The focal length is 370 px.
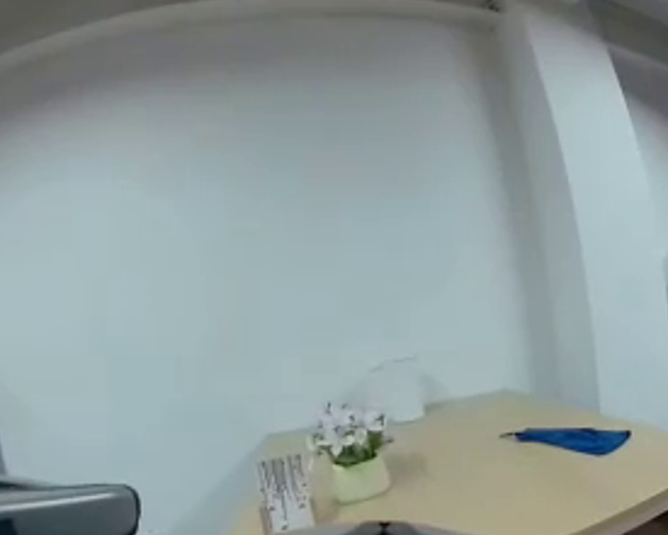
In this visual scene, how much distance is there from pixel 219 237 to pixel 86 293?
22.76 inches

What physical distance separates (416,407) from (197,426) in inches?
32.37

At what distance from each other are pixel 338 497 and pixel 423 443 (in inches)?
14.05

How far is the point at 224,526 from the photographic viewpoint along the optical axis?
1194 millimetres

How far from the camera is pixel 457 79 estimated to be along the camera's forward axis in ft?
5.40

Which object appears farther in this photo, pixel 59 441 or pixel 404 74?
pixel 404 74

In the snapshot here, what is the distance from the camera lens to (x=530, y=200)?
1559 mm

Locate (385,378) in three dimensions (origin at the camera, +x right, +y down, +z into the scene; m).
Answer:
(0.171, 0.375, 1.197)

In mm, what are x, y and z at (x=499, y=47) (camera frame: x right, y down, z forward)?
(802, -1167, 1697)

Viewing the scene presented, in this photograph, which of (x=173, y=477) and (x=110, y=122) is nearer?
(x=173, y=477)

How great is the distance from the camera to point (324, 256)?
4.690 ft

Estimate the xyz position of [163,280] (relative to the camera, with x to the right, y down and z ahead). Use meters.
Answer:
(-0.648, 0.035, 1.368)

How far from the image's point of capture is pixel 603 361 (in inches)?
46.90

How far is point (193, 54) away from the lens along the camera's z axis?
156.9cm

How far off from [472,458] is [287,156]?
127.5cm

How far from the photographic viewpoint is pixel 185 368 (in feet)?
4.30

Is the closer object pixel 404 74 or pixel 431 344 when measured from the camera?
pixel 431 344

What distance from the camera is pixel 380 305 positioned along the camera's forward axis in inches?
55.44

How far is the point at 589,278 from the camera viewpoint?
1252mm

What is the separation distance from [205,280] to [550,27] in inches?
76.08

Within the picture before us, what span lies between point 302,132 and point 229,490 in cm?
144.7
